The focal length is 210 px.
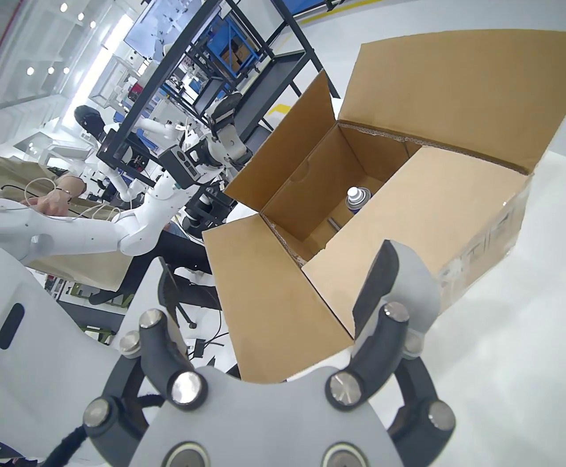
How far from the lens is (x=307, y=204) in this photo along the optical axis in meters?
0.482

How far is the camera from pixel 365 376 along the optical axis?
6.0 cm

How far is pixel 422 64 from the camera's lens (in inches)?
9.63

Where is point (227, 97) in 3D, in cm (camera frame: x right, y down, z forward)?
(-7.4, -21.0, 31.5)

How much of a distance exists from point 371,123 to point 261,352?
1.174ft

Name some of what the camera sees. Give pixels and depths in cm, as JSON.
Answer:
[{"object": "spray can", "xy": [357, 198], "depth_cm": 35.2}, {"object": "metal rod", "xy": [334, 222], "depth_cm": 48.9}, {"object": "box", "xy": [442, 80], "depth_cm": 22.8}]

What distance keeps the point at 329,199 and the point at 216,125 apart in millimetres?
287

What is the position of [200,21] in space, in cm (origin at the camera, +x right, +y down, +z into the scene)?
(-23.8, -68.8, 62.3)

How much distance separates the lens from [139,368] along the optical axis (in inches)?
3.00

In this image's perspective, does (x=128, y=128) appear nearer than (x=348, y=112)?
No

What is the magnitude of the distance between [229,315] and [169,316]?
0.609 feet

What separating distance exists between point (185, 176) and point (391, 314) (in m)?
0.367

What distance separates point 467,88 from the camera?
207 millimetres

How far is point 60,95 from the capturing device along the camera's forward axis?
3549 mm

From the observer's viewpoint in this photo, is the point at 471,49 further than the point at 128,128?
No

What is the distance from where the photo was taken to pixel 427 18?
1440mm

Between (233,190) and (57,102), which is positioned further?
(57,102)

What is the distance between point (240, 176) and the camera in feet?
1.249
